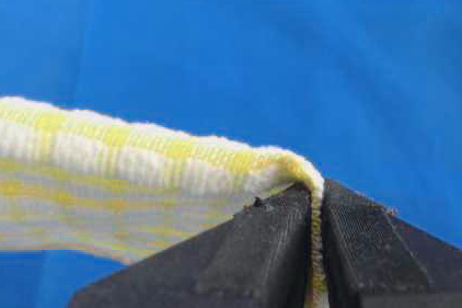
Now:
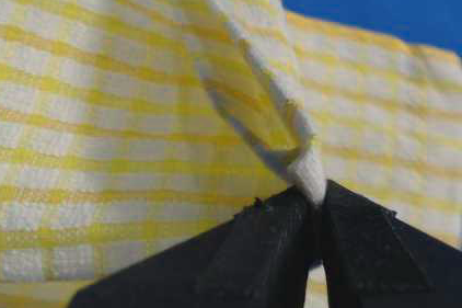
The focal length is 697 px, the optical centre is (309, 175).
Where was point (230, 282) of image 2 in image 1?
on the gripper
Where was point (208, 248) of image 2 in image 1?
on the gripper
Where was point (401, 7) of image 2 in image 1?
hidden
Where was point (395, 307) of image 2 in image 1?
on the gripper
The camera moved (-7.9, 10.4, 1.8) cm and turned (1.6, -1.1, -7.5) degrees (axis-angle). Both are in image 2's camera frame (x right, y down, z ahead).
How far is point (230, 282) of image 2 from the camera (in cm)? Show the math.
In image 1: it moves with the camera, so can't triangulate
Depth: about 8.3 cm
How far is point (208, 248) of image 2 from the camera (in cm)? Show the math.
In image 1: it moves with the camera, so can't triangulate
Depth: about 9.9 cm
